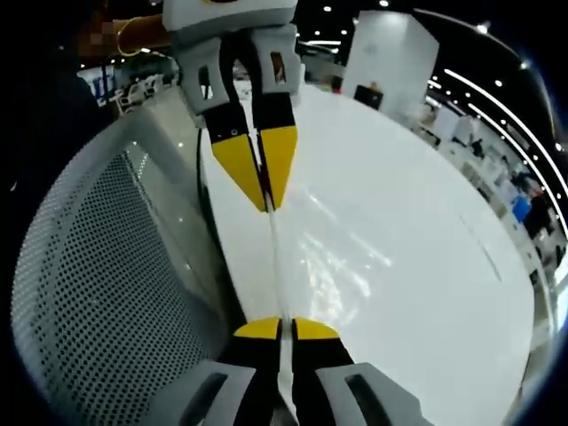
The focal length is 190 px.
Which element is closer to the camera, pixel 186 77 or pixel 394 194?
pixel 186 77

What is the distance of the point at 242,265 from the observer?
198mm

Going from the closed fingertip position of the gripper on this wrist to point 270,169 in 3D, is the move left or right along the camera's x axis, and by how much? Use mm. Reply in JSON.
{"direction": "left", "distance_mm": 21}

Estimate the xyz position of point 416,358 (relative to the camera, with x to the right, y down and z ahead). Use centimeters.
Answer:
(15.9, 15.9, 14.0)

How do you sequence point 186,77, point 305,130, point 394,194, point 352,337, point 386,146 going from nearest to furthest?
point 186,77 < point 352,337 < point 394,194 < point 305,130 < point 386,146

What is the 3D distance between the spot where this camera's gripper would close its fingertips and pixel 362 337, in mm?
100

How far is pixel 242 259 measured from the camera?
20.4 cm

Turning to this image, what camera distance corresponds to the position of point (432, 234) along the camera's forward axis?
28.3cm

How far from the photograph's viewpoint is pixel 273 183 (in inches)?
5.05

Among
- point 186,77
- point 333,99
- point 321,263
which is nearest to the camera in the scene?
point 186,77

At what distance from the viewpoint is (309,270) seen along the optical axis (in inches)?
8.15

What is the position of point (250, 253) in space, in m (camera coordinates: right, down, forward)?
(-0.038, 0.032, 0.210)

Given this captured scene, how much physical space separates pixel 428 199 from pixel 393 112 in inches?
92.31

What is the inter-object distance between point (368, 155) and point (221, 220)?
1.358 feet

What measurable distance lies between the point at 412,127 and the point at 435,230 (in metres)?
2.515

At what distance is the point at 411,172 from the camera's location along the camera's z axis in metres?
0.444

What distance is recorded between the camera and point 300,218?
256 mm

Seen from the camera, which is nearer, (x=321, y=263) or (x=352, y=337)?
(x=352, y=337)

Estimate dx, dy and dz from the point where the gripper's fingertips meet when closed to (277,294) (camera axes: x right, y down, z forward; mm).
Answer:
(-19, 14, 54)

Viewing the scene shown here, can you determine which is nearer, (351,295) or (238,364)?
(238,364)

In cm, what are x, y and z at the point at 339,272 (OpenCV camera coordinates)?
(6.4, 5.6, 21.0)

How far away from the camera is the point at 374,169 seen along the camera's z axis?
39.5 centimetres

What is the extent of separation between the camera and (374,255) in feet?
0.766

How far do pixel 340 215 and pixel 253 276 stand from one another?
15.8 cm

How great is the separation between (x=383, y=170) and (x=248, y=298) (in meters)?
0.416

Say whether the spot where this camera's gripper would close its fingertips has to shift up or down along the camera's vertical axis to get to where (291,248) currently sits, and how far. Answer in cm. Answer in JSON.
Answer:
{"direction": "up", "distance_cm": 2.8}

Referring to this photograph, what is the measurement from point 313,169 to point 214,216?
0.205 m
